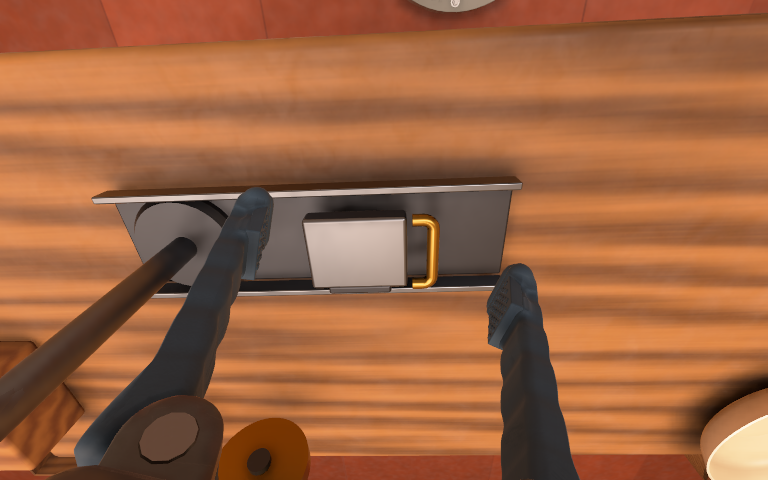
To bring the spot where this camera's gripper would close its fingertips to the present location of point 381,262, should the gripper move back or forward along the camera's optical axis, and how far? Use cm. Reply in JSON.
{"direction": "forward", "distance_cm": 14.5}

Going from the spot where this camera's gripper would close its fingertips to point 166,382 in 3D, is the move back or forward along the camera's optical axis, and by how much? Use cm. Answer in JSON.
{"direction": "back", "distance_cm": 10.6}

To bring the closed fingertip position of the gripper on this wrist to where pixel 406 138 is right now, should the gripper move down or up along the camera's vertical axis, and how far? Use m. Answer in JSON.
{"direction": "up", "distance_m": 0.105}

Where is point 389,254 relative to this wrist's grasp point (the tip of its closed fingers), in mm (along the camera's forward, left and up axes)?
(141, -4, -8)

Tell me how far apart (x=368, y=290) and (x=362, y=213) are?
8.3cm

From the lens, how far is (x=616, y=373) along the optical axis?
462 millimetres

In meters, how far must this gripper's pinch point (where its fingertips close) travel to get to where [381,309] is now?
0.252

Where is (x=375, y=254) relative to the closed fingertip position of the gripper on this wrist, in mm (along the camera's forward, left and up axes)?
(141, 10, -8)

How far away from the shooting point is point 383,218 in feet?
0.988

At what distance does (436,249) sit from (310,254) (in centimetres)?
12.4

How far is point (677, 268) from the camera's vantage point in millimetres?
377

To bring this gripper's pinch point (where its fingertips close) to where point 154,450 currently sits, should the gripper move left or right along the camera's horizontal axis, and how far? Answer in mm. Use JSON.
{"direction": "left", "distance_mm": 42}

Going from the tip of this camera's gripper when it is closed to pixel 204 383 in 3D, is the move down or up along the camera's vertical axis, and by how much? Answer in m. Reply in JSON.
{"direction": "down", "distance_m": 0.032}

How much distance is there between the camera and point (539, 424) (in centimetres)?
9.0

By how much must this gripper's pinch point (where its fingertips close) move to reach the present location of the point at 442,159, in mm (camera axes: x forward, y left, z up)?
(146, -57, 86)

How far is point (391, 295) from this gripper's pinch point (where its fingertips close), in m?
0.236

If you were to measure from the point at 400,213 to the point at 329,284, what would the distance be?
10.6 centimetres

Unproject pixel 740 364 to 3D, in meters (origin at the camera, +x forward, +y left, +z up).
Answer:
(0.448, -0.495, -0.173)

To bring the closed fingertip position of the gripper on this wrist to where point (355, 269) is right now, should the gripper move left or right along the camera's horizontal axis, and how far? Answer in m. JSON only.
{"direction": "left", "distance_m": 0.030}

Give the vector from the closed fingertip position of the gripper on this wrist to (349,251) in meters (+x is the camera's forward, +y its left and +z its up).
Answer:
(0.140, 0.035, -0.005)
